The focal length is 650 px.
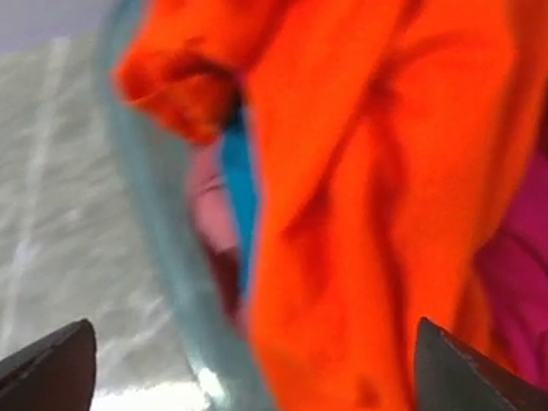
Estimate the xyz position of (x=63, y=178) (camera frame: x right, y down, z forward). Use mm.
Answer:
(-142, -18, 441)

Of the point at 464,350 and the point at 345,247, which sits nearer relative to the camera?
the point at 464,350

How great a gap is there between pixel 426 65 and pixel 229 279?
145 millimetres

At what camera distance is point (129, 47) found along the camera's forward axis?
1.155 feet

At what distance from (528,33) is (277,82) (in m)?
0.10

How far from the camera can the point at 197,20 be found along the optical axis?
10.61 inches

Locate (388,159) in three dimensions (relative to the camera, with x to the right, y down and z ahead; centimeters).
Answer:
(4.1, -1.6, 23.8)

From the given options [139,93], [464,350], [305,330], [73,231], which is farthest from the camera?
[73,231]

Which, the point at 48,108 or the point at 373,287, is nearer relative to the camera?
the point at 373,287

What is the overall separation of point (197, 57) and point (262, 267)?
0.10 meters

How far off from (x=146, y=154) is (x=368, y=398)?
0.17 metres

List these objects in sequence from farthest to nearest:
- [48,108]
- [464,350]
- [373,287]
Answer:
[48,108], [373,287], [464,350]

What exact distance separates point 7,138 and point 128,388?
0.20 meters

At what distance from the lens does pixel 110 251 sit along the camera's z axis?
41.9 cm

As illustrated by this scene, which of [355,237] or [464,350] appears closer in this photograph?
[464,350]

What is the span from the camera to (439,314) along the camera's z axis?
0.747ft

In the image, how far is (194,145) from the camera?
34.6cm

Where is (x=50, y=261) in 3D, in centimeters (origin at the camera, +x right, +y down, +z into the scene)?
(-14.7, 3.7, 42.7)

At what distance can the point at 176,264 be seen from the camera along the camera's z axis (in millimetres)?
319

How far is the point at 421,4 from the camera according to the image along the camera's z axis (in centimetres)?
22.9

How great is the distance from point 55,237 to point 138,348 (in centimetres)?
9.6

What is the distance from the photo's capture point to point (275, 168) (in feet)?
0.83

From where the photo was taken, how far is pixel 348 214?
23.8 cm
